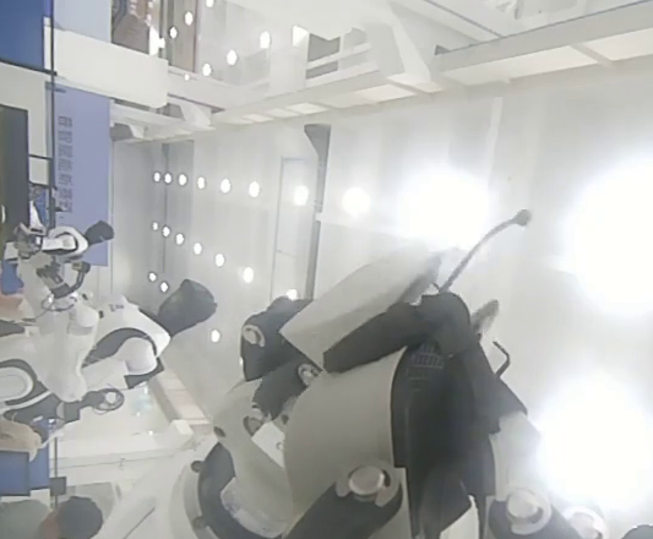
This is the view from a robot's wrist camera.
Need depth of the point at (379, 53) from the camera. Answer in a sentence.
The z-distance from the camera to the point at (379, 53) is 6.36 m.
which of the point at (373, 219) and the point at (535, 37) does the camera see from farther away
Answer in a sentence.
Between the point at (373, 219) and the point at (535, 37), the one lying at greater depth is the point at (373, 219).
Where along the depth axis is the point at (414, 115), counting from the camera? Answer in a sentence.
The range from the camera to the point at (414, 115) is 6.42 m.
